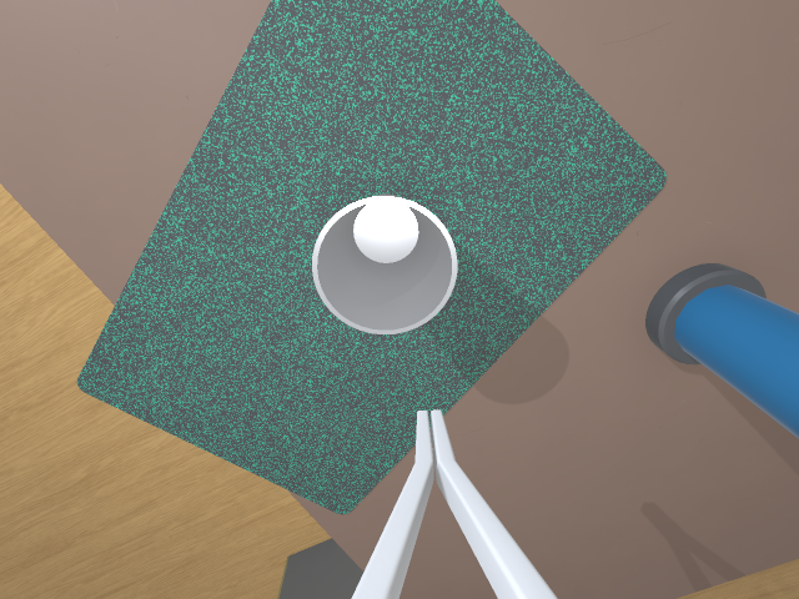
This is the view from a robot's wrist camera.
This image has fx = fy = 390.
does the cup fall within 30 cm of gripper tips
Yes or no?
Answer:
Yes
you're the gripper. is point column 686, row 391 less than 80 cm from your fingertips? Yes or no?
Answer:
Yes
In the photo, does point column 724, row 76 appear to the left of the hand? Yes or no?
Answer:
No
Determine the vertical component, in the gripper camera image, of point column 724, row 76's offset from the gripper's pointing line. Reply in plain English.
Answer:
13.5 cm up.
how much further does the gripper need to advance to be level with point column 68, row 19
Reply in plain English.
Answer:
19.2 cm or so.
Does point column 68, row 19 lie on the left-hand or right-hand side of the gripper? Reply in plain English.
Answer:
From what I can see, left.
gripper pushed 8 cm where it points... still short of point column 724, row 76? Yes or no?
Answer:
Yes
